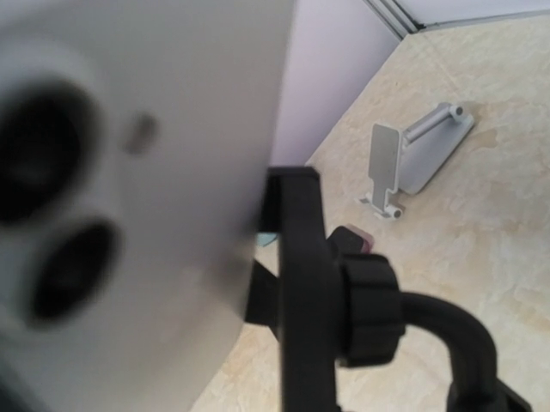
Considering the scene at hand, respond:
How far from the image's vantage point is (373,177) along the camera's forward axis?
481mm

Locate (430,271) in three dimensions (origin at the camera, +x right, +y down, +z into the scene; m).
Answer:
(0.141, 0.058, 0.371)

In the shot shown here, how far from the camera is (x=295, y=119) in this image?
2.463 ft

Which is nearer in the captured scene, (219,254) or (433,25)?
(219,254)

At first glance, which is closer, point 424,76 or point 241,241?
point 241,241

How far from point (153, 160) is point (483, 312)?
30.5 centimetres

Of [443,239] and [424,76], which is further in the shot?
[424,76]

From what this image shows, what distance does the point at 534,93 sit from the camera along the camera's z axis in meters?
0.391

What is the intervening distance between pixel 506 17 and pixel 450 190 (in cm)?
29.2

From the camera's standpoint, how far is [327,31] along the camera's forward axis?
729mm

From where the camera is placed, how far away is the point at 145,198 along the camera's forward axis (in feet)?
0.253

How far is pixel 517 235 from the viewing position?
31.9cm

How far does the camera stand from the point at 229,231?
10.6cm

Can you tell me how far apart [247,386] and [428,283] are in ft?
0.786

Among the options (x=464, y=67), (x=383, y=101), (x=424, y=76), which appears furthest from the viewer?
(x=383, y=101)

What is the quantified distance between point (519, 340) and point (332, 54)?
1.962 feet

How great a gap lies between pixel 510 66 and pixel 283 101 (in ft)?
1.260

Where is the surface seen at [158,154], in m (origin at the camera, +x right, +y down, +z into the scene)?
(-0.019, -0.009, 0.074)

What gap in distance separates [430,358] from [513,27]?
0.418m

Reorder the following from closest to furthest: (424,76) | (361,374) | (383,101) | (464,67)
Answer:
1. (361,374)
2. (464,67)
3. (424,76)
4. (383,101)

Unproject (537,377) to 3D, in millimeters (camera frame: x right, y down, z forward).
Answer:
(169, 108, 242)

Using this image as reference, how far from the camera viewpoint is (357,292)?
95mm

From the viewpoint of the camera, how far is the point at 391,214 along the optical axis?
44.8 cm
